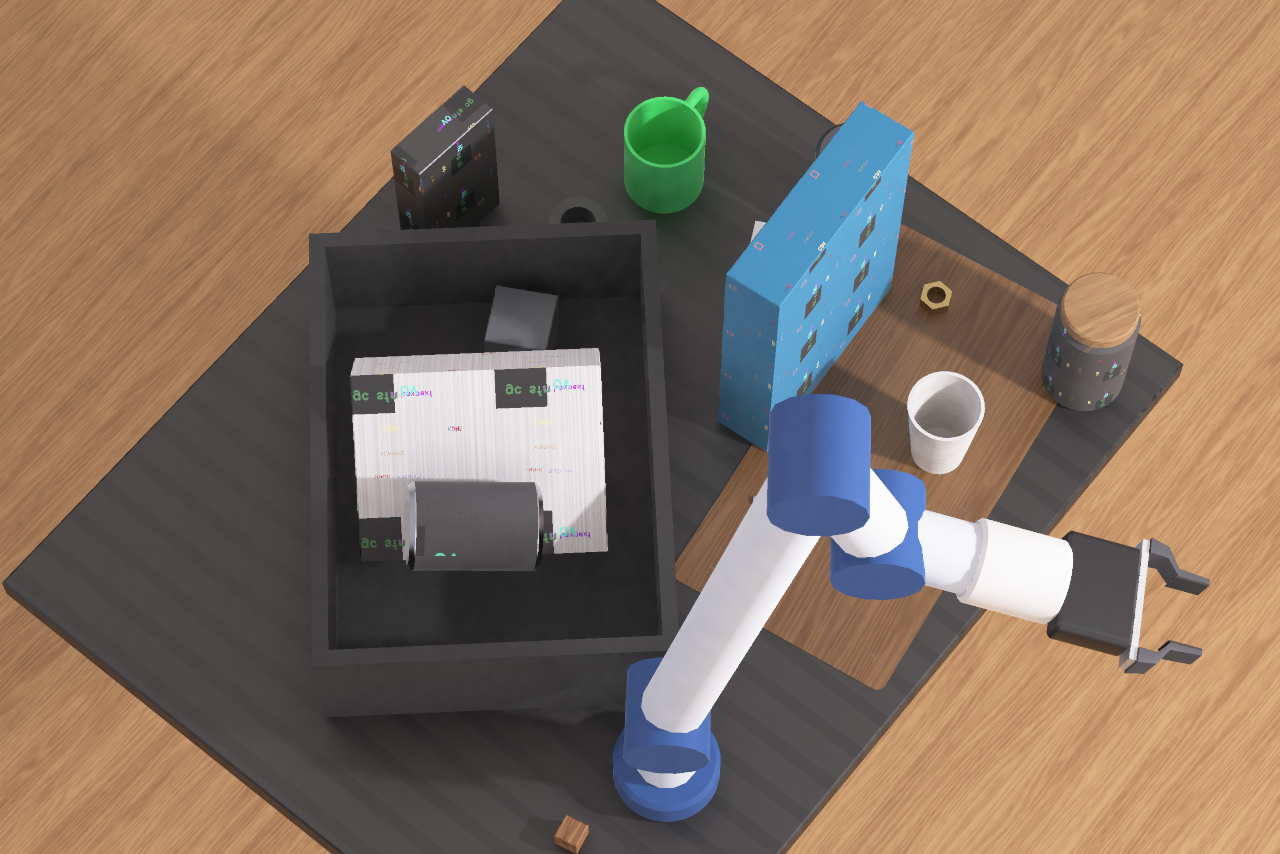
nearer the camera? the mug at <666, 152> or point <206, 123>
mug at <666, 152>
From the mug at <666, 152>, how far is the box at <481, 438>? Give it in metres.
0.40
Give me the depth of the jar at <1091, 341>. Give it in metres.
2.87
i need the depth for point <379, 22>
Give it in metres.
4.14
From the camera, how far is point <652, 419>? Give it in metres.
2.85
